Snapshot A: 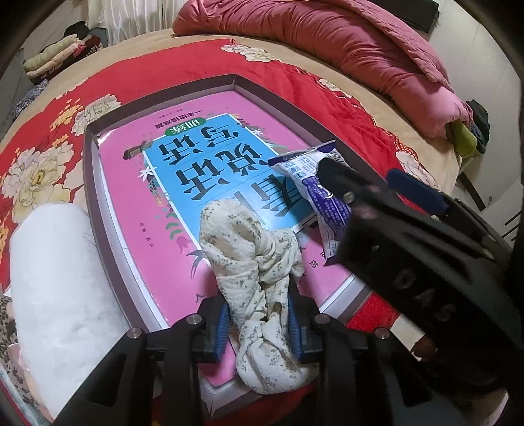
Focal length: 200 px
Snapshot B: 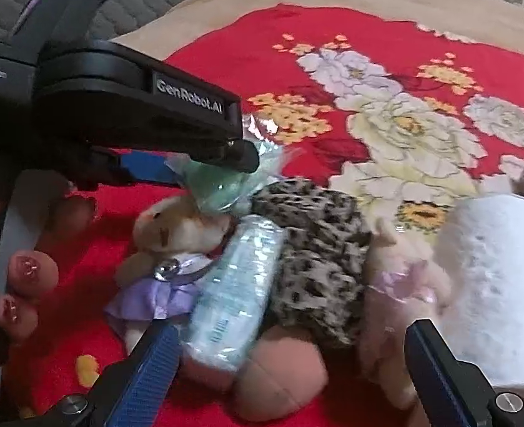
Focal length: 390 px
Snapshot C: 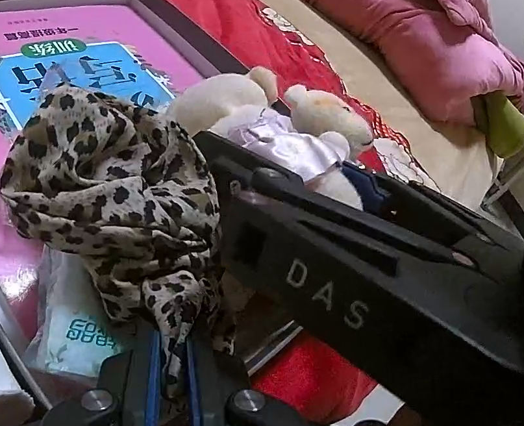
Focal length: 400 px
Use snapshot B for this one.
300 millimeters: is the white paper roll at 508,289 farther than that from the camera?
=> No
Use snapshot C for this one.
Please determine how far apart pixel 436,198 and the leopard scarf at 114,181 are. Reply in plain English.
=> They're about 134 millimeters apart.
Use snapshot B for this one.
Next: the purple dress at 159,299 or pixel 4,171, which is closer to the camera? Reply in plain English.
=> It's pixel 4,171.
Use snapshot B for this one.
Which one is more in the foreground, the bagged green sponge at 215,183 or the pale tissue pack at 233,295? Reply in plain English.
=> The closer one is the pale tissue pack.
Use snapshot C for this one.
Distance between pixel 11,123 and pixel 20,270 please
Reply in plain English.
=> ~90 millimeters
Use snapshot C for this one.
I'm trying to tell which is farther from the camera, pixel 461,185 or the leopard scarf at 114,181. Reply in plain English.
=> I'd go with pixel 461,185.
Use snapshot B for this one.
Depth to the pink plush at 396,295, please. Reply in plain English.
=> Looks like 160 millimeters.
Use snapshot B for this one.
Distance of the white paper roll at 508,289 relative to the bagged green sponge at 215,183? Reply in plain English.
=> roughly 161 millimeters
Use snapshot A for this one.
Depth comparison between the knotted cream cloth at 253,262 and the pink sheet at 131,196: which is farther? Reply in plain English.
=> The more distant is the pink sheet.
